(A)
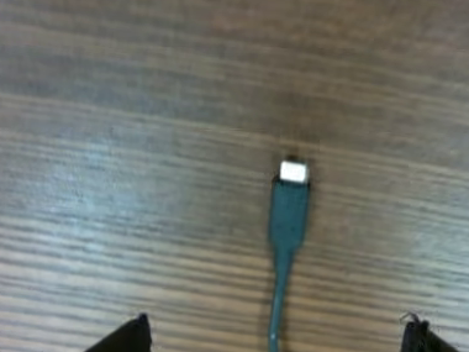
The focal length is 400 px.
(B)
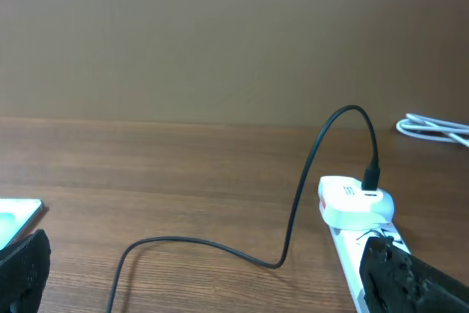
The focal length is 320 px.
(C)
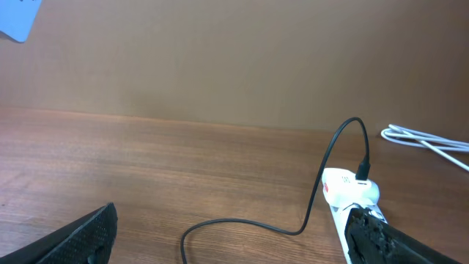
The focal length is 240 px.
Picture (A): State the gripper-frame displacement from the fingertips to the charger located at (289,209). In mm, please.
Right by 4 mm, up by 11 mm, forward by 46 mm
